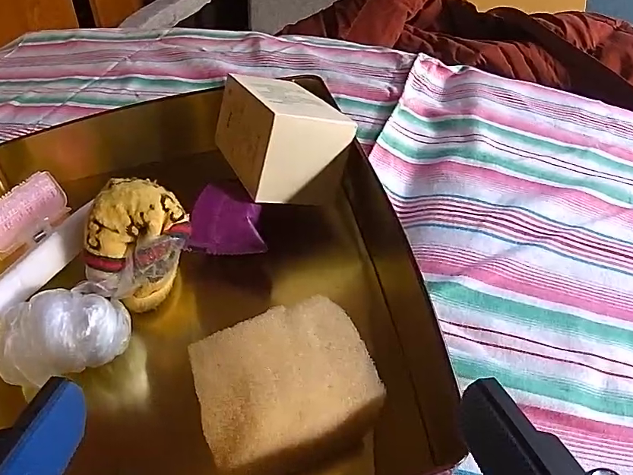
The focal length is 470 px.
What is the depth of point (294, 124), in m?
0.234
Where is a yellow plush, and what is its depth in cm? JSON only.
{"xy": [134, 241], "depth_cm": 21.8}
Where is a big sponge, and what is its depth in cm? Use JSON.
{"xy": [286, 382], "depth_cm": 16.4}
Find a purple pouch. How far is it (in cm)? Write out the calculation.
Pixel: (228, 218)
Endpoints: (224, 255), (236, 195)
Size in pixels = √((236 − 224)² + (255 − 195)²) = 61 px
Actual size ≈ 3.4 cm
Distance = focal length × actual size ÷ size in pixels = 470 × 3.4 ÷ 61 = 26.2 cm
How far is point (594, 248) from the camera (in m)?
0.250
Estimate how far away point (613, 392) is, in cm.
18.2
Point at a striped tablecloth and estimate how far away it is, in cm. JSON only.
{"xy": [539, 245], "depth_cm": 25.3}
